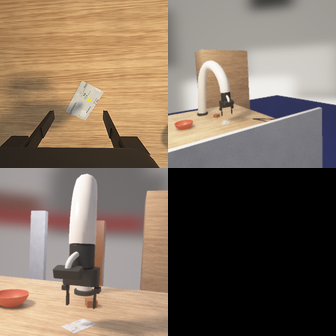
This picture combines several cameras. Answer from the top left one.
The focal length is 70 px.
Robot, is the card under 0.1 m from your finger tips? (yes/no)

Yes

